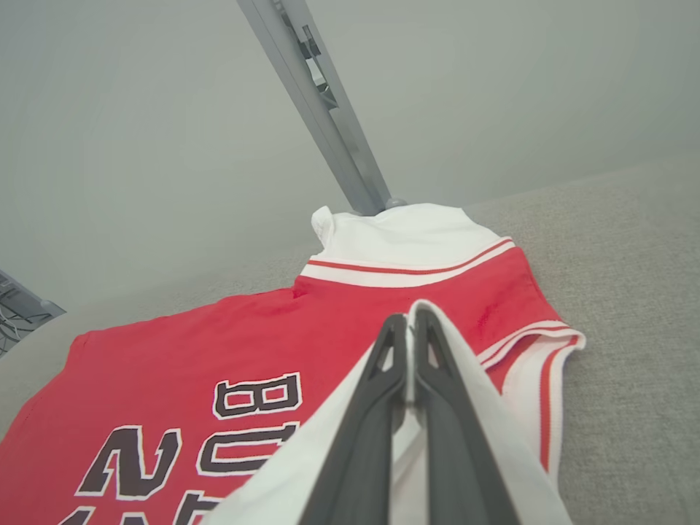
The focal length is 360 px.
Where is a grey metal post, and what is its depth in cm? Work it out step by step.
Location: (319, 102)
Endpoints: (298, 111), (342, 87)
Span in pixels = √((342 − 298)² + (111 − 87)²) = 50 px
Actual span ≈ 7.5 cm
Distance from the camera = focal length × actual span ÷ span in pixels = 360 × 7.5 ÷ 50 = 54.0 cm
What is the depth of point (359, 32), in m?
0.456
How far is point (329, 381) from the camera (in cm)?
20.2
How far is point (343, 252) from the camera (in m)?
0.268
